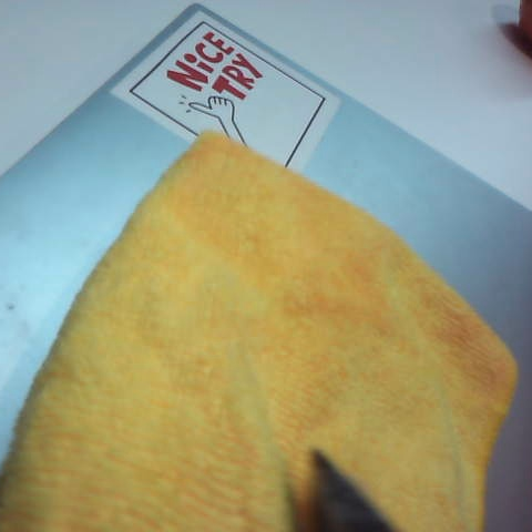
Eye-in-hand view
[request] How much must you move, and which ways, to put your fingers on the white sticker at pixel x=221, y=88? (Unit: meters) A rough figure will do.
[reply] 0.02 metres right, 0.04 metres up and 0.19 metres forward.
